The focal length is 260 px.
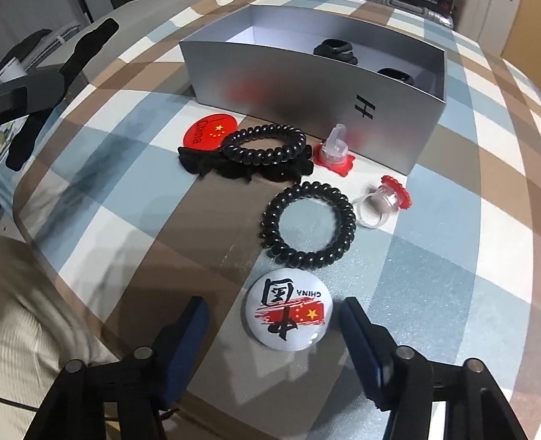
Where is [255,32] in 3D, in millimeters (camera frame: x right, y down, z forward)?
(-16, -190, 208)

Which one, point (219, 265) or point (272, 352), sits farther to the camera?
point (219, 265)

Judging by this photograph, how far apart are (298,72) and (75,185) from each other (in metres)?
0.201

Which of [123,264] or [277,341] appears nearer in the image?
[277,341]

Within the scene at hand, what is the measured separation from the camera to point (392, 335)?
110 mm

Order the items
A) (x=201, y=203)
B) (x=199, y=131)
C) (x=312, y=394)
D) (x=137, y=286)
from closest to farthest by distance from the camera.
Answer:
(x=312, y=394), (x=137, y=286), (x=201, y=203), (x=199, y=131)

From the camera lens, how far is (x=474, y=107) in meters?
0.190

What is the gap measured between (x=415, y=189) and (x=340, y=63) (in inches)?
3.59

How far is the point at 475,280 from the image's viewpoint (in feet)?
0.381

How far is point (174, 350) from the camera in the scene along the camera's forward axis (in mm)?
74

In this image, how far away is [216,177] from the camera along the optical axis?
16.2cm

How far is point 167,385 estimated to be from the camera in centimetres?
6.1

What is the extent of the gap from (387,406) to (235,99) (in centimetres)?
20.2

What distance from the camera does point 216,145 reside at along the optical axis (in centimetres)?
16.7

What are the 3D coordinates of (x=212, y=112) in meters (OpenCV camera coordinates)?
(-0.048, -0.089, 0.195)

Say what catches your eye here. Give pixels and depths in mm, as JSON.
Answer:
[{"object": "white badge", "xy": [289, 313], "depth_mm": 114}]

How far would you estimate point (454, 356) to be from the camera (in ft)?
0.323

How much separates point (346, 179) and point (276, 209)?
50 mm
